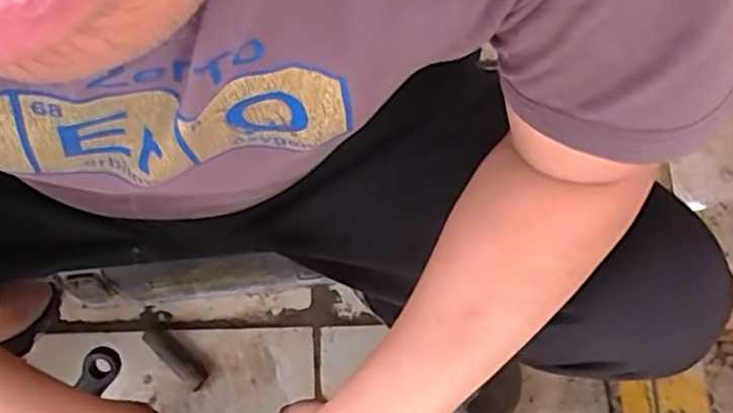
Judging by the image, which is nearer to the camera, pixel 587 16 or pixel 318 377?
pixel 587 16

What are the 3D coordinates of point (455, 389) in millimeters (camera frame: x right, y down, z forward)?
(55, 113, 411)

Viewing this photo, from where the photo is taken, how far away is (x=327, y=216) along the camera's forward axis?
57.1cm

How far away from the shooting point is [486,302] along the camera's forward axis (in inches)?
15.83

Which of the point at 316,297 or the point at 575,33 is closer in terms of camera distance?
the point at 575,33

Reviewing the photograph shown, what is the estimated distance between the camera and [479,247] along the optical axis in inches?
15.97

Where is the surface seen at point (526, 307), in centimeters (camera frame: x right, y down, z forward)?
(9.6, 6.1, 40.4)

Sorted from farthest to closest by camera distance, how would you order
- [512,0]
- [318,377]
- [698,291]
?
[318,377], [698,291], [512,0]

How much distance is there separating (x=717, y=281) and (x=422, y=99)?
241mm

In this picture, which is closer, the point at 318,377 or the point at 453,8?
the point at 453,8

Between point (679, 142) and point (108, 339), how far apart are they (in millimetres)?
759

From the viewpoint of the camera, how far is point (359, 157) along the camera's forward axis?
54.3cm

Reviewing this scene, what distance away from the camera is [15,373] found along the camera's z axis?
1.272 feet

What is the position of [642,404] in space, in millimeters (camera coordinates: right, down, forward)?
(319, 229, 775)

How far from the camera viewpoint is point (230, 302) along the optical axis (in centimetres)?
90.3

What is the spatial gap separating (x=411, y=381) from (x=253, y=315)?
530mm

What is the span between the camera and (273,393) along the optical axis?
0.874 m

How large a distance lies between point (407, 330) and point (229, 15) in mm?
237

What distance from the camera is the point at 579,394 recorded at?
3.008 feet

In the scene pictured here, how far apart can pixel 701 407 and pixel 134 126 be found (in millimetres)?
714

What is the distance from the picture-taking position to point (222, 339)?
88.4cm

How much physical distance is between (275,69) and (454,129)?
0.218m

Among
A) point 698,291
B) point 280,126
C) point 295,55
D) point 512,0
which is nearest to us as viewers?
point 512,0
